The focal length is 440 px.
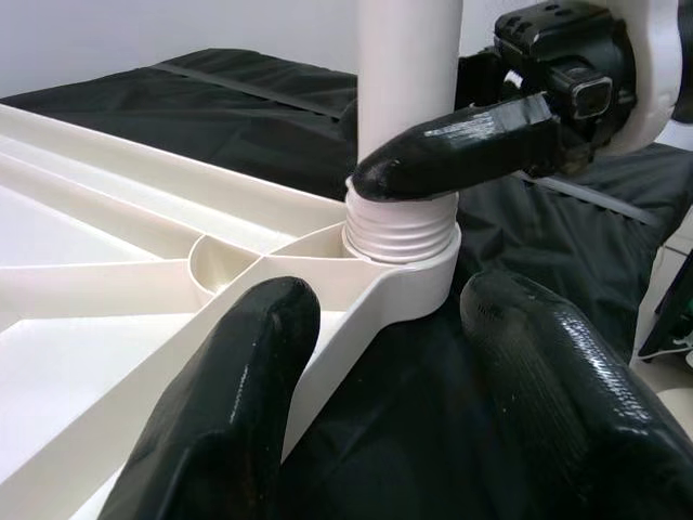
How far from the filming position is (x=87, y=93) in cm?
44.4

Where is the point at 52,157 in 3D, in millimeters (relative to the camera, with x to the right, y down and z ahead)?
(-213, -71, 317)

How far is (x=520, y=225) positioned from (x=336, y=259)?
5.31 inches

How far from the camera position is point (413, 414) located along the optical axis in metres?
0.169

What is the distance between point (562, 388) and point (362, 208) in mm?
123

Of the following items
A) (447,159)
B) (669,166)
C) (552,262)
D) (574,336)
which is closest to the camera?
(574,336)

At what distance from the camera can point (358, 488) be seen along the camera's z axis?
0.147 m

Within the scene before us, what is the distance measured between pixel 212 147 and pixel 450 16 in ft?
0.805

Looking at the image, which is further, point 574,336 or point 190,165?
point 190,165

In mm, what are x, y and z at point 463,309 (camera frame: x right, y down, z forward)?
(27, 12, 102)

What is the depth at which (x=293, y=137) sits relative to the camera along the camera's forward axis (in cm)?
35.6

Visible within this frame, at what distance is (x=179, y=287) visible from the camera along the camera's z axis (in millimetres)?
182

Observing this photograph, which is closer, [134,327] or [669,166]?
[134,327]

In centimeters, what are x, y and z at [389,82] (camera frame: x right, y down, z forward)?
(1.4, -5.8, 14.9)

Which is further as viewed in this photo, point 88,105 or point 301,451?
point 88,105

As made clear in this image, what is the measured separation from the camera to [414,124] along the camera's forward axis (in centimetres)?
15.3

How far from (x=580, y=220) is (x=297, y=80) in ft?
1.068

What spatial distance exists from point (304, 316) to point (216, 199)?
0.603 feet

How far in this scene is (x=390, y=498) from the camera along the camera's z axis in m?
0.145

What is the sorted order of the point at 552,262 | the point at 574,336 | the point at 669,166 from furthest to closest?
the point at 669,166 > the point at 552,262 > the point at 574,336

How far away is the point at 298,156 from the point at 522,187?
0.524 feet

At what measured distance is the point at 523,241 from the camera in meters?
0.250

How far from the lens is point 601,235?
26.0 cm
